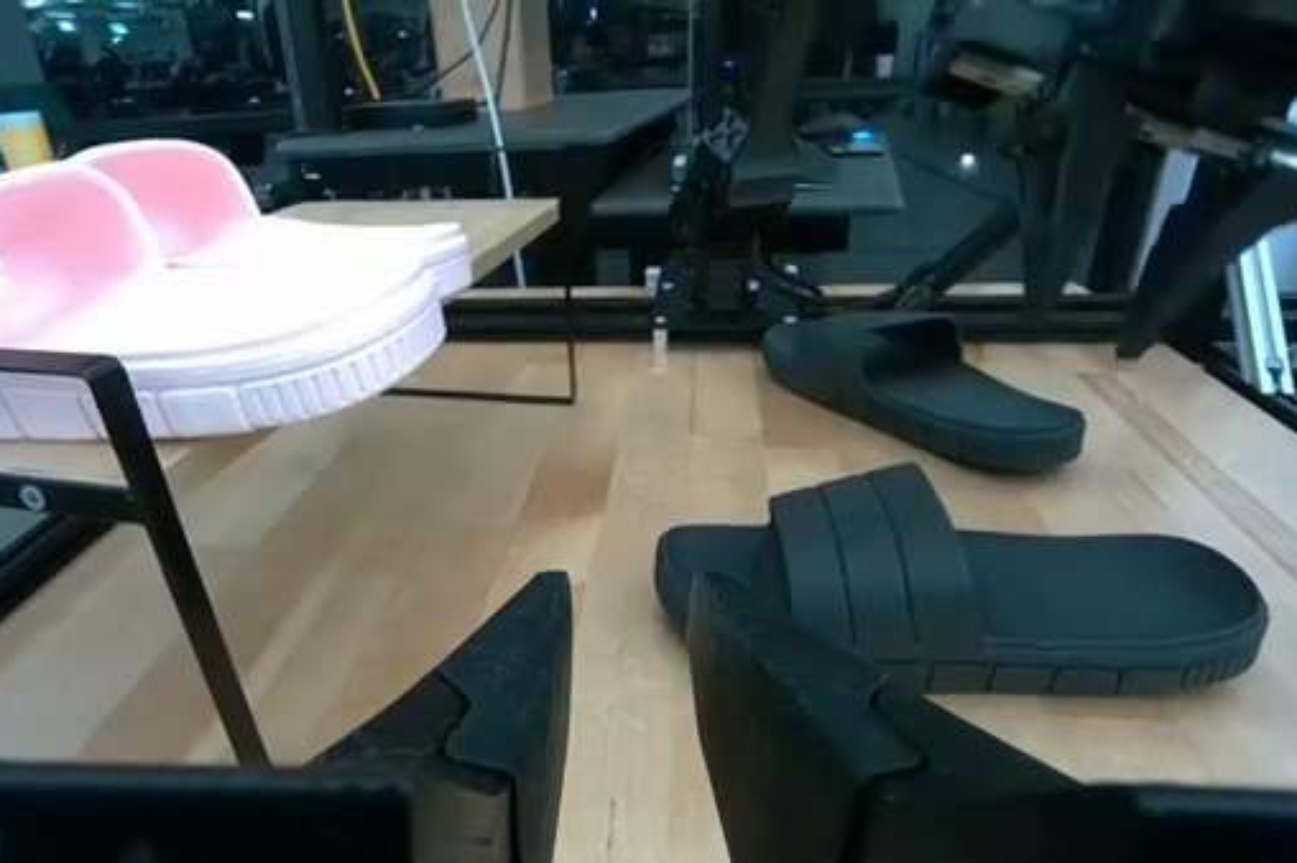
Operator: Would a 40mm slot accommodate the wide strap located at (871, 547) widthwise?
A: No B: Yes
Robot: A: No
